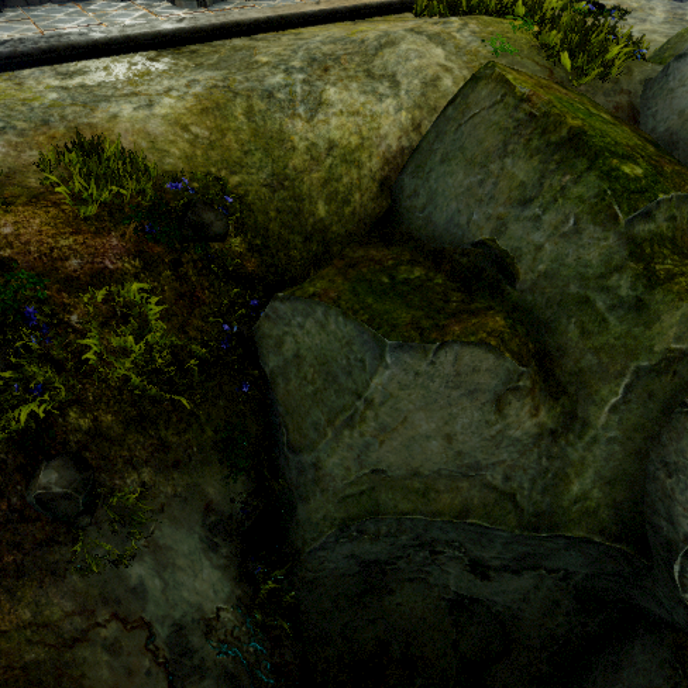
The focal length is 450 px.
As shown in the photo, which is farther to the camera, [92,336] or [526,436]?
[526,436]

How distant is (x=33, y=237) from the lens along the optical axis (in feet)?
15.8

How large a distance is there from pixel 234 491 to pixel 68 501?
2220 mm

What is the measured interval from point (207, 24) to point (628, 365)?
351 inches

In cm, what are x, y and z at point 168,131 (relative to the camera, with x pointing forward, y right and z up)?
(646, -248, 295)

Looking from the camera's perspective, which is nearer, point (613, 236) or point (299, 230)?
point (613, 236)

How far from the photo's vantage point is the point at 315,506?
19.3 feet

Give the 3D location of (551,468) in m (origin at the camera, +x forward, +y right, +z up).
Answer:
(5.18, 2.35, -1.44)

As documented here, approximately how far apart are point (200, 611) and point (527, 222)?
604 centimetres

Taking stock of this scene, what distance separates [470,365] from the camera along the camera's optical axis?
486cm

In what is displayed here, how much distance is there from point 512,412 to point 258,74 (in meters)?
6.48

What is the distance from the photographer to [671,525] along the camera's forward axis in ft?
15.0

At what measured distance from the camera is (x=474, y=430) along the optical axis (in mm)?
5121

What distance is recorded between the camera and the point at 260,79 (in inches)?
291

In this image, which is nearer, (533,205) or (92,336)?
(92,336)

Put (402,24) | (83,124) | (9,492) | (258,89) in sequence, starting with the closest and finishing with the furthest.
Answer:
(9,492), (83,124), (258,89), (402,24)

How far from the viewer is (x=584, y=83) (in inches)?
301

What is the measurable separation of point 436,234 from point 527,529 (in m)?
3.91

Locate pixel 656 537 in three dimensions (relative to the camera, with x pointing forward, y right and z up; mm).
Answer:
(4808, 3274, -2064)

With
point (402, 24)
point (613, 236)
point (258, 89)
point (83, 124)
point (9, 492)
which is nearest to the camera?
point (9, 492)

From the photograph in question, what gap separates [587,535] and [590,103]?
18.3 ft

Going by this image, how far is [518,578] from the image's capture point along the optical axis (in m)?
6.23

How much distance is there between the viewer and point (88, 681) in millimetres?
4538
